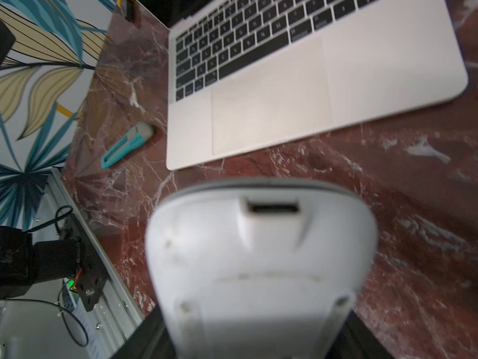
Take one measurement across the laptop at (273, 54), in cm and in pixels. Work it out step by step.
True size ≈ 31.2 cm
Opposite edges: (168, 81), (447, 12)
Apparent size = √((447 − 168)² + (81 − 12)²) = 287 px
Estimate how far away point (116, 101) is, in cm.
42.1
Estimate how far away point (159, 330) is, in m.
0.058
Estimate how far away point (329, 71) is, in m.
0.186
